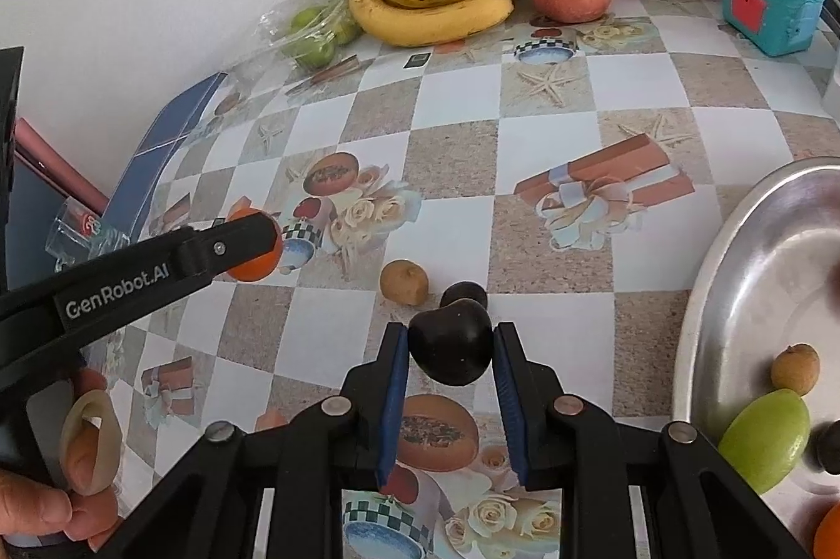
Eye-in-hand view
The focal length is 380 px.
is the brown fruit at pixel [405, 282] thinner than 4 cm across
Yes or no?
Yes.

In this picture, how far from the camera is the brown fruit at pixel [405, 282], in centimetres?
Along the camera's viewing axis, the brown fruit at pixel [405, 282] is 19.9 cm out.

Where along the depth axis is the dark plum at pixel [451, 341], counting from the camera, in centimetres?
The range from the camera to the dark plum at pixel [451, 341] is 11.8 cm.

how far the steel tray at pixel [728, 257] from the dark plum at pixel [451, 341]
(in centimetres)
The distance separating the steel tray at pixel [728, 257] and the dark plum at pixel [451, 341] is roughly 13.0 cm.

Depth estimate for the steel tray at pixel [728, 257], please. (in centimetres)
Looking through the camera, the steel tray at pixel [728, 257] is about 13.9 cm away.

